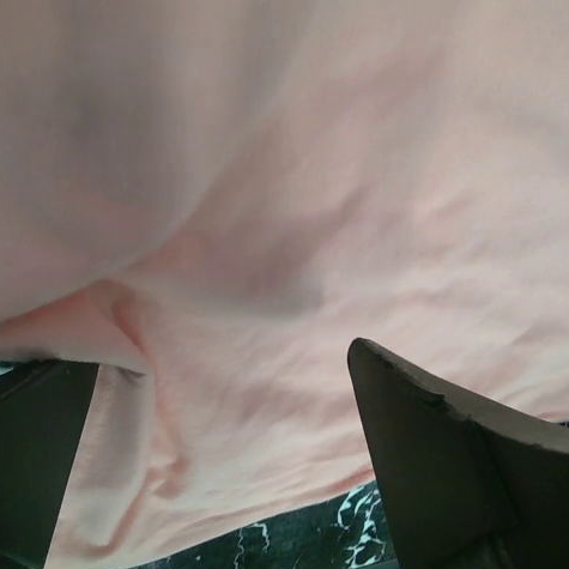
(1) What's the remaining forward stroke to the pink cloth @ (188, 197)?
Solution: 2.8 centimetres
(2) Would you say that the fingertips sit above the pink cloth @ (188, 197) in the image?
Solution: no
